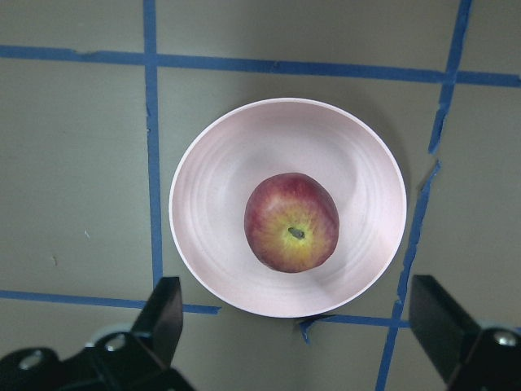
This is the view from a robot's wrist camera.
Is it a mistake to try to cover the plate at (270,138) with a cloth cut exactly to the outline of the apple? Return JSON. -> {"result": "yes"}
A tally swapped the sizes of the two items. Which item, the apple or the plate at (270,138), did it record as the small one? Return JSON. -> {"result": "the plate"}
